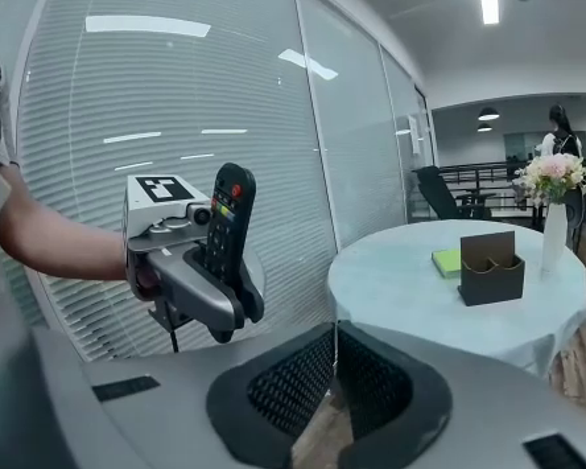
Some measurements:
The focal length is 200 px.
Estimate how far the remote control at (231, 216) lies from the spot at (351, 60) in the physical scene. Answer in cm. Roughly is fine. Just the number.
155
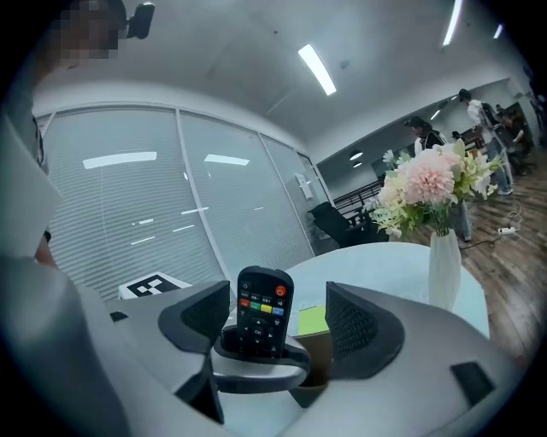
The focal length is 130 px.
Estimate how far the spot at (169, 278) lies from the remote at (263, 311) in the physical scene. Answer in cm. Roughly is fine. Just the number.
13
